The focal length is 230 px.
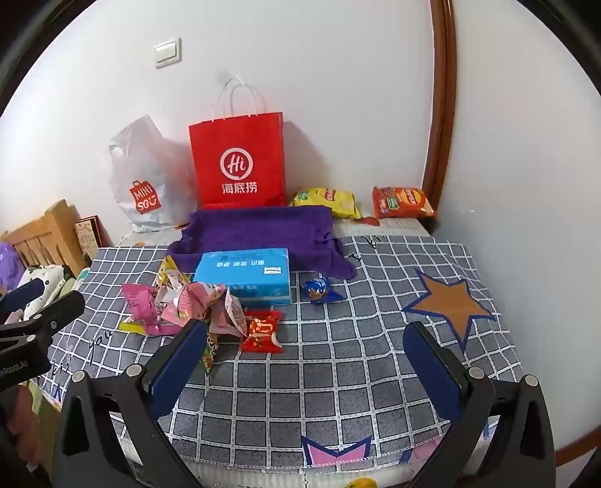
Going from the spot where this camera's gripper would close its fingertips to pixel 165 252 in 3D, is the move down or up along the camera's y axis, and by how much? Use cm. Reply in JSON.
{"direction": "up", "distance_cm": 4.5}

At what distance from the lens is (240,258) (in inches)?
14.52

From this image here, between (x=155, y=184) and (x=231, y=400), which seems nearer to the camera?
(x=231, y=400)

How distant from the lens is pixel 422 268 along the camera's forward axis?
17.07 inches

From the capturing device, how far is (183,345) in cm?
7.8

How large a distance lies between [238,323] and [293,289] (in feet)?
0.41

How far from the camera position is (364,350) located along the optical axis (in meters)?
0.29

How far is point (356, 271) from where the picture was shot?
428 millimetres

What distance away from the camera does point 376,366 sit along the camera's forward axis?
27.0cm

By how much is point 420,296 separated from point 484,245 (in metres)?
0.28

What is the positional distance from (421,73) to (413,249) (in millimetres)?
537

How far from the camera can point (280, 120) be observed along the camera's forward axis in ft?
1.54

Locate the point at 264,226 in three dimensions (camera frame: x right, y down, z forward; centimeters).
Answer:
(-9.9, -7.1, 55.9)

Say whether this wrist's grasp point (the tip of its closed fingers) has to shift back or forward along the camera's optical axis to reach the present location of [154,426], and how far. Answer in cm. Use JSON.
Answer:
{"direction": "back", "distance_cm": 9.0}

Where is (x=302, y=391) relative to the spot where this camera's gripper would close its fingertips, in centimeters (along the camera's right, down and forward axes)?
(-0.4, 13.1, 12.2)

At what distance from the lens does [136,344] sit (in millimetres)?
278

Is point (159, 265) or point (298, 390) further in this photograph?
point (159, 265)

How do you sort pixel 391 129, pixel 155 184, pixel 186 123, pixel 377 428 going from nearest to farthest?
pixel 377 428, pixel 155 184, pixel 186 123, pixel 391 129

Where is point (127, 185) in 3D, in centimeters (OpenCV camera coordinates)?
(-48.0, -19.1, 47.3)

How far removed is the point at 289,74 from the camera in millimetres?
475

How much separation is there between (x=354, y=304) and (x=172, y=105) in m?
0.70

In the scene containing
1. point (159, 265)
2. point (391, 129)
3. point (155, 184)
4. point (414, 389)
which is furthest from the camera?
point (391, 129)

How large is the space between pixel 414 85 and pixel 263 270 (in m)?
0.67

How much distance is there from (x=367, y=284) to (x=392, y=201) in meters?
0.33

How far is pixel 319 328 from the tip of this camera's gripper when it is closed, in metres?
0.22

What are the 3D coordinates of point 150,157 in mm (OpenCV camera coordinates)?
(-376, -240, 438)

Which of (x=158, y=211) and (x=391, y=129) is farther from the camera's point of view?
(x=391, y=129)
